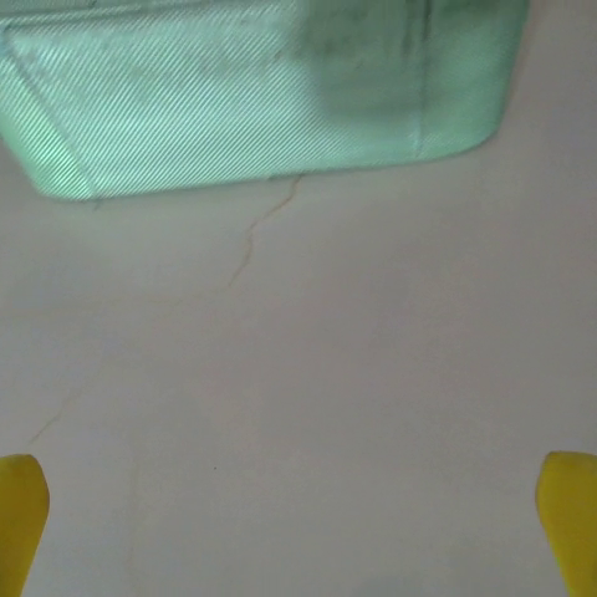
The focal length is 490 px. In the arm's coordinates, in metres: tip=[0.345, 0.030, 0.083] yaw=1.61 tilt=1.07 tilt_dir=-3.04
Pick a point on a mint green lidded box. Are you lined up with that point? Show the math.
Mint green lidded box: at (231, 93)
Where the gripper would land if it went straight down: (317, 541)
Offset right in the picture ≈ -0.024 m
Offset up in the picture ≈ 0.160 m
Picture right, in the arm's axes = (cos(yaw), sin(yaw)) = (cos(1.61), sin(1.61)) = (-0.039, 0.999)
Picture up, in the arm's axes = (-sin(yaw), cos(yaw)) = (-0.999, -0.039)
Move = offset right · picture right + offset up · picture up = -0.024 · (-0.039, 0.999) + 0.160 · (-0.999, -0.039) = (-0.159, -0.030) m
Target = tip + move = (0.345, 0.030) + (-0.159, -0.030) = (0.186, 0.000) m
Distance to move = √((-0.159)² + (-0.030)²) = 0.162 m
Lined up (within 0.02 m)? 0.162 ≥ 0.02, so no
